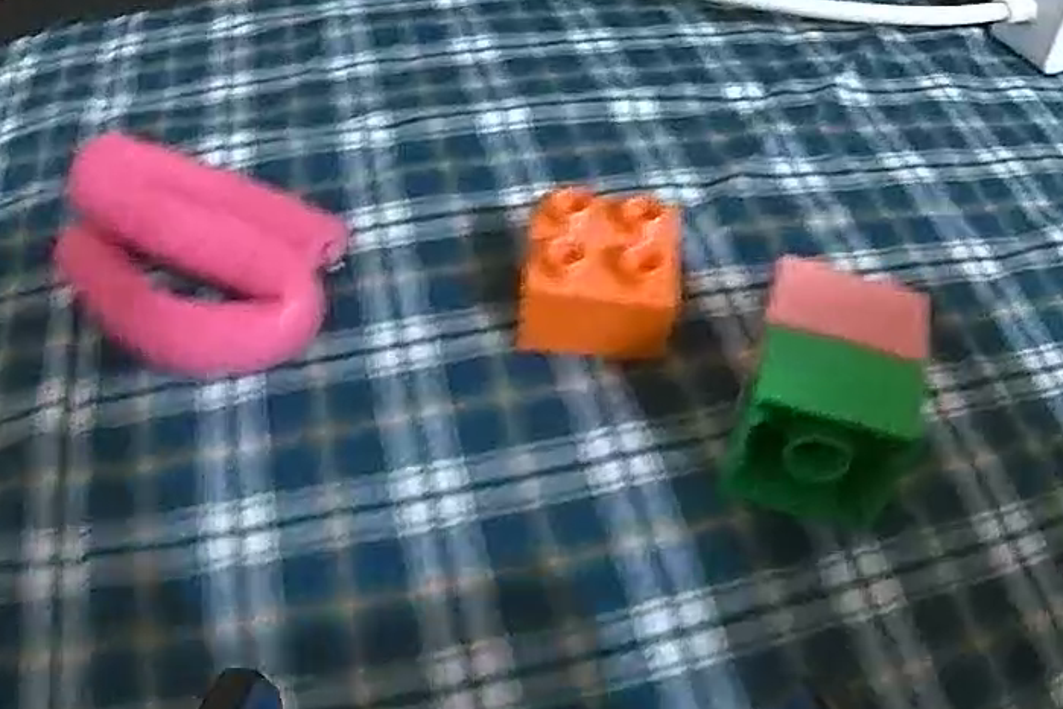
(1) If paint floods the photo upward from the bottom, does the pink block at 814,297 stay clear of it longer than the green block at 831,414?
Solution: yes
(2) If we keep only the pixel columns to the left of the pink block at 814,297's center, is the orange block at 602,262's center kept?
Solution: yes
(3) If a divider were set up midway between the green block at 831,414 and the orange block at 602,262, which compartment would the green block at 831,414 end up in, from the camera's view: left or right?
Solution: right
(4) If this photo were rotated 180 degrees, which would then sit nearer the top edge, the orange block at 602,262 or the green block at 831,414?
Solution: the green block
